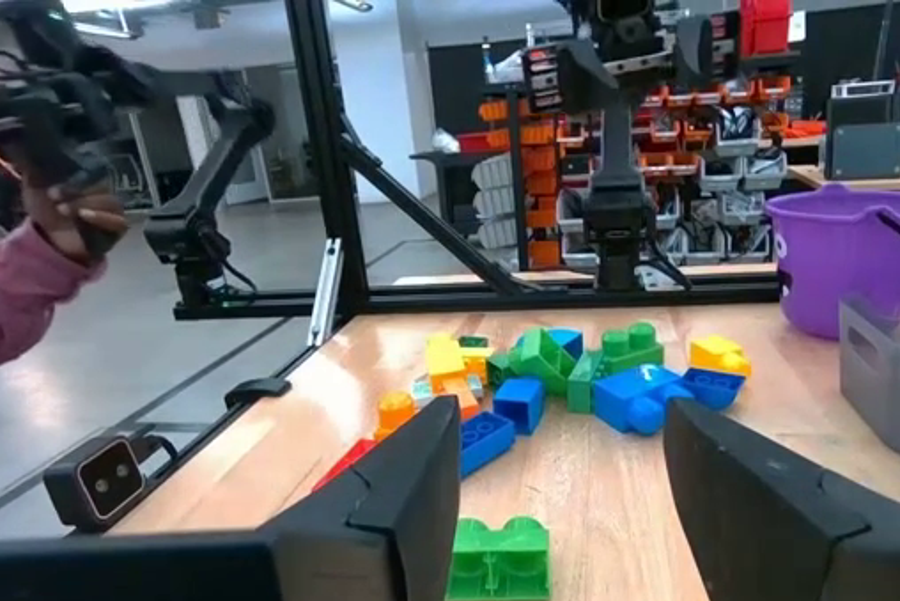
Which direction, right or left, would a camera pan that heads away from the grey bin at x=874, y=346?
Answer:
left
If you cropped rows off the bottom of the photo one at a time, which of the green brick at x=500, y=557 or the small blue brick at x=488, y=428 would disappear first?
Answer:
the green brick
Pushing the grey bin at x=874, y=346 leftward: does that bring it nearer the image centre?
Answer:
yes
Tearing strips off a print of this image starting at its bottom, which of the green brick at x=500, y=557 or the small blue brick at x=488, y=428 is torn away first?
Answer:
the green brick
